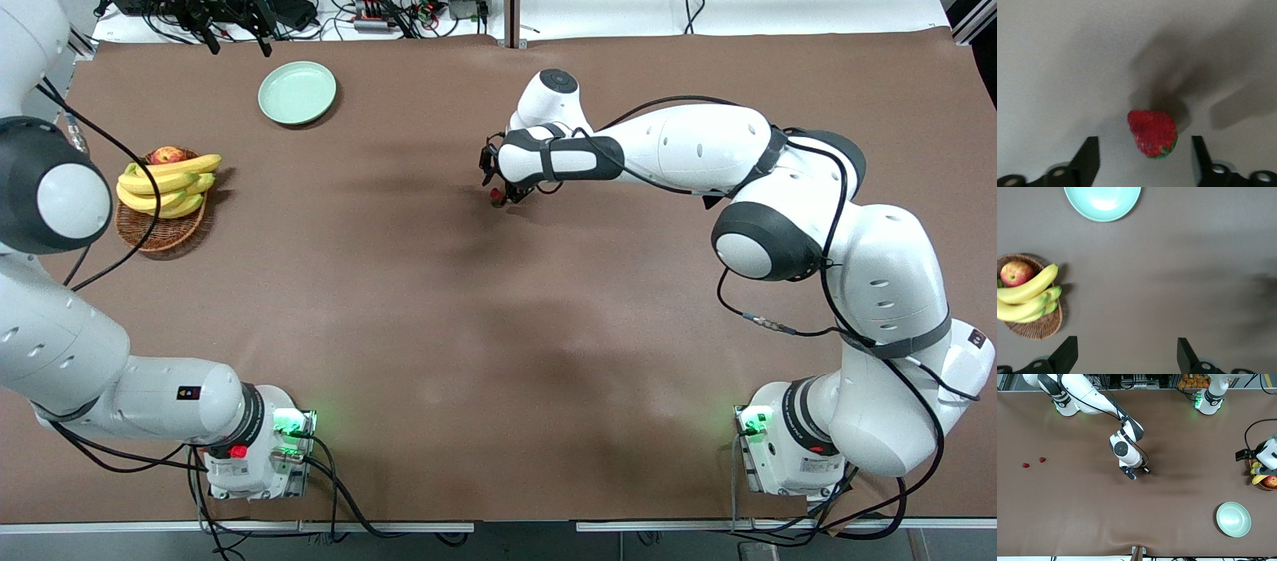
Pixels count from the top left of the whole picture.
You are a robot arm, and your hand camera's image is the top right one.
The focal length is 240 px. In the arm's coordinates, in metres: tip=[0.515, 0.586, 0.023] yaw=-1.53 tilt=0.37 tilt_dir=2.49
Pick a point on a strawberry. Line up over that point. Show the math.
Strawberry: at (1152, 134)
Where the gripper would land: (1151, 130)
Gap right in the picture ≈ 0.008 m
Gap up in the picture ≈ 0.018 m
Picture right, in the arm's axes = (cos(yaw), sin(yaw)) = (cos(-1.53), sin(-1.53)) = (0.041, -0.999)
Picture up, in the arm's axes = (-sin(yaw), cos(yaw)) = (0.999, 0.041)
Move = gap right · picture right + gap up · picture up = 0.008 · (0.041, -0.999) + 0.018 · (0.999, 0.041) = (0.018, -0.007) m
New position = tip + move = (0.515, 0.586) + (0.018, -0.007) = (0.533, 0.579) m
Distance to move = √(0.018² + (-0.007)²) = 0.019 m
Lined up before moving (within 0.02 m)? 0.019 < 0.02, so yes
